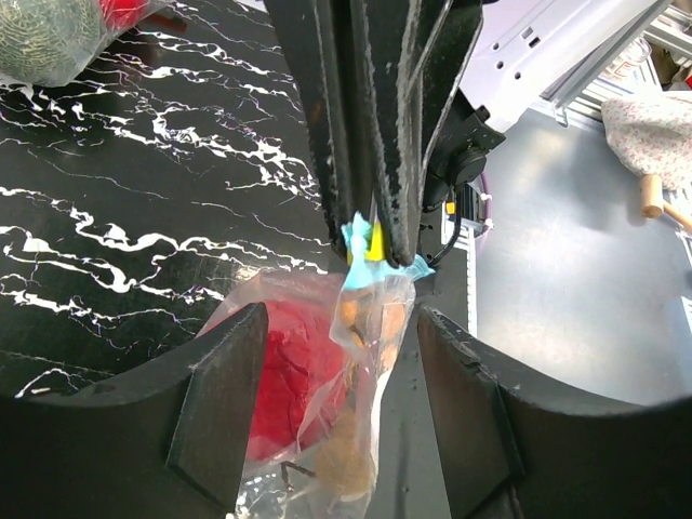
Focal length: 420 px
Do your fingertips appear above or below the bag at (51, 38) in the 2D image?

In the 2D image, the fingertips are below the bag at (51, 38).

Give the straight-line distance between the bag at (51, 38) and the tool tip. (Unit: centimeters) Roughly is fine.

Looks like 39 cm.

